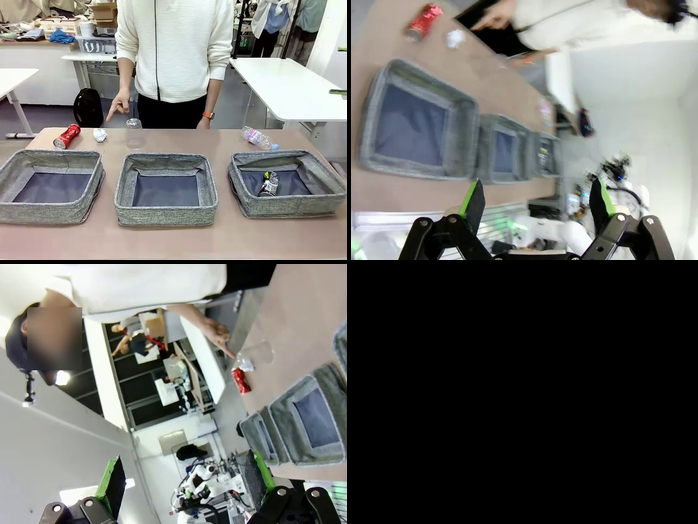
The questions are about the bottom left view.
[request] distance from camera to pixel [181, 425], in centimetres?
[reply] 563.9 cm.
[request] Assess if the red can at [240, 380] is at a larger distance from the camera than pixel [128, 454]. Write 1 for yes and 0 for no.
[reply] 0
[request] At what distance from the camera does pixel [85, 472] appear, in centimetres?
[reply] 281.2 cm.
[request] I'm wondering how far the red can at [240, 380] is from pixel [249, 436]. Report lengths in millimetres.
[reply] 266 mm.
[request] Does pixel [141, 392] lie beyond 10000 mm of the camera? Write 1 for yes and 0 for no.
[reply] 0
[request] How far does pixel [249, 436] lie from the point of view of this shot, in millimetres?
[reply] 1010 mm.
